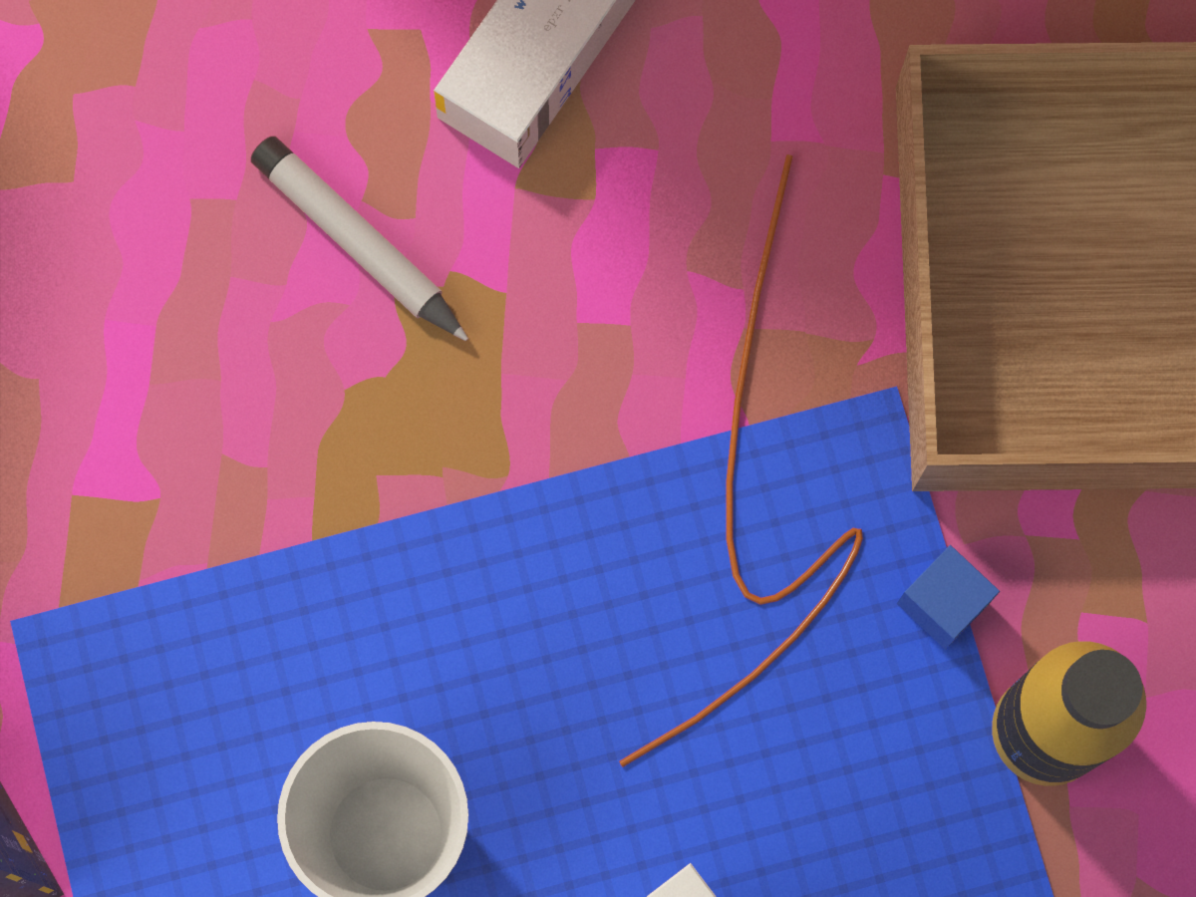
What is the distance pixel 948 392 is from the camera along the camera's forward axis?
1.250 m

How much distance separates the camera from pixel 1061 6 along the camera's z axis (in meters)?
1.298

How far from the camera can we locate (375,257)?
4.101 ft

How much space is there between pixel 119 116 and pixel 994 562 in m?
0.452

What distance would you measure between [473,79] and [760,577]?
0.260 m

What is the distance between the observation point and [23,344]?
1.256 metres

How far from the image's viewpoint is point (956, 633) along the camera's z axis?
1.198 metres

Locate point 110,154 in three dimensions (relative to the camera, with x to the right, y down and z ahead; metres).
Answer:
(-0.226, -0.136, 1.277)

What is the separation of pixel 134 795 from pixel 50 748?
43 millimetres

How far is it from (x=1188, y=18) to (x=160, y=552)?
1.769 ft

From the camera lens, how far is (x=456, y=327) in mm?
1248

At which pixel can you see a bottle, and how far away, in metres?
[1069, 714], 1.100 metres

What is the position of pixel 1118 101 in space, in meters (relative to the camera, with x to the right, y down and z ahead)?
(0.242, -0.162, 1.283)

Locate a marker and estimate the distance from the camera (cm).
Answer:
(354,234), 125.2 cm

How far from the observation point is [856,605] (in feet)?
4.037

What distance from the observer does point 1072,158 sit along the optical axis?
50.24 inches
